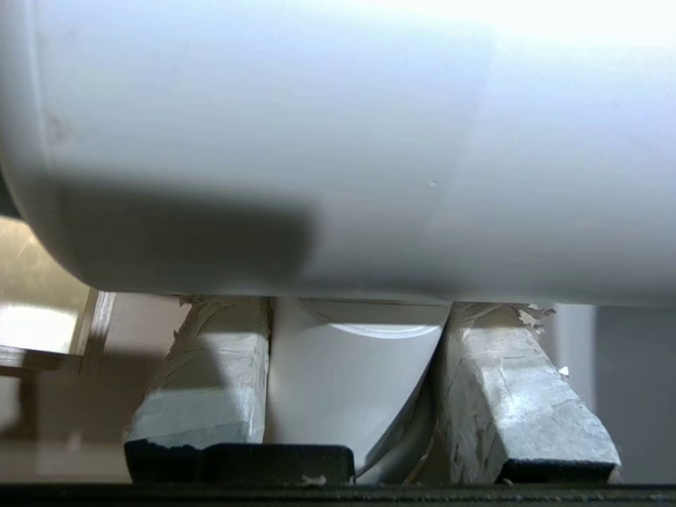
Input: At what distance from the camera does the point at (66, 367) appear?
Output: 0.55 m.
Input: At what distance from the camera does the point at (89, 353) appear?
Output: 0.56 m.
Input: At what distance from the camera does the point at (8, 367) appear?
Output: 0.51 m.
